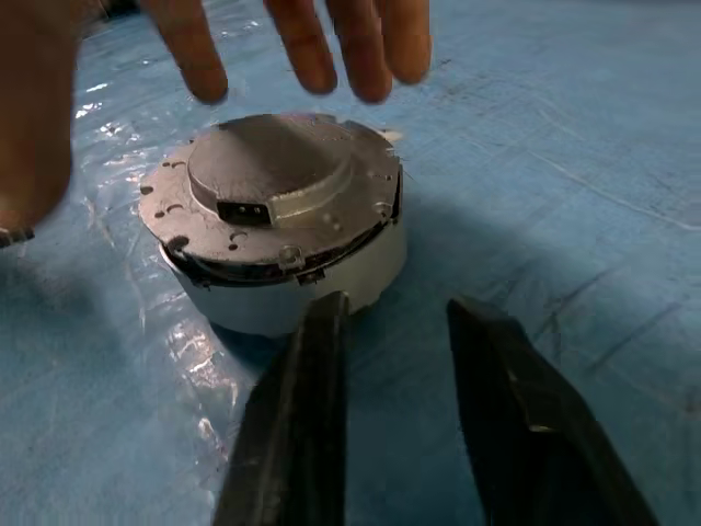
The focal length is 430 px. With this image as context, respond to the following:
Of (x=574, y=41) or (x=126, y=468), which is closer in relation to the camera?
(x=126, y=468)

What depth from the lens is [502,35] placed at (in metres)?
0.331

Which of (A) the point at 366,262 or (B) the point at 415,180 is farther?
(B) the point at 415,180

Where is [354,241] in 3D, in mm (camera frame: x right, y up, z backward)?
(3, 6, -125)

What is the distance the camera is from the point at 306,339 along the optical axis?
0.252 feet

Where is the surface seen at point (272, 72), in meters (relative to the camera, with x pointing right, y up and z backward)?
(-0.062, 0.161, -0.367)

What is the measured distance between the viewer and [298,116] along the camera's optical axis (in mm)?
170

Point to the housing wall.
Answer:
(318, 292)

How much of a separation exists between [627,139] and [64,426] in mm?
263

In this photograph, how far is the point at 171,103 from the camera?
0.352 metres

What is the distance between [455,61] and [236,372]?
0.886ft

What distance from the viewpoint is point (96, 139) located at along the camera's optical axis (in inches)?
12.68

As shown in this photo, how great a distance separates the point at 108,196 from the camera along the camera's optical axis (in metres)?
0.256

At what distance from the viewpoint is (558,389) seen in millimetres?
66

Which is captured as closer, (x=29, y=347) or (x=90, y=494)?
(x=90, y=494)

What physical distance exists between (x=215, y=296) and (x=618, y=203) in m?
0.162

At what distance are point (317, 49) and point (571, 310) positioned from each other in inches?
5.08

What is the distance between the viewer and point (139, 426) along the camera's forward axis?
13.9cm
